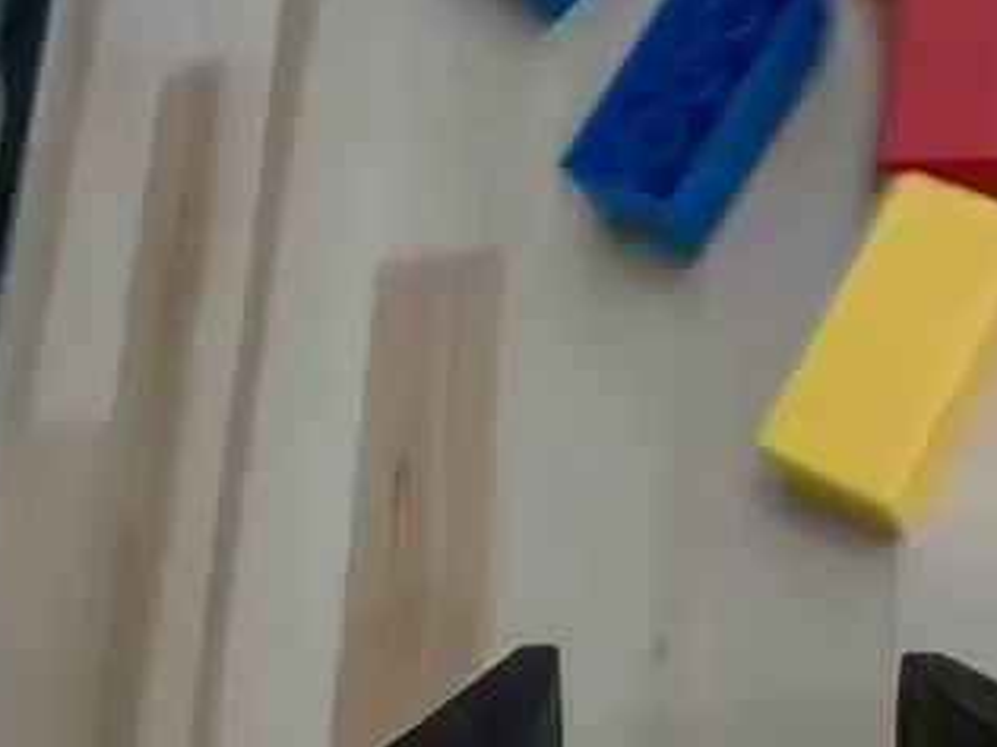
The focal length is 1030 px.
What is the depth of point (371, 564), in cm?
25.5
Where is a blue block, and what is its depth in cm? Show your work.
Location: (701, 96)
Endpoints: (636, 44), (775, 131)
Apparent size = sqrt((775 - 636)^2 + (131 - 44)^2) = 164 px
Real size ≈ 3.7 cm
Distance from the camera = focal length * real size / apparent size = 1030 * 3.7 / 164 = 23.2 cm
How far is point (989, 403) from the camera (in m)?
0.211
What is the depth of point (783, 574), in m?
0.219
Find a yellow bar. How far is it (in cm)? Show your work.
Location: (906, 343)
Endpoints: (828, 500), (983, 198)
Apparent size = sqrt((983 - 828)^2 + (500 - 198)^2) = 339 px
Real size ≈ 6.2 cm
Distance from the camera = focal length * real size / apparent size = 1030 * 6.2 / 339 = 18.8 cm
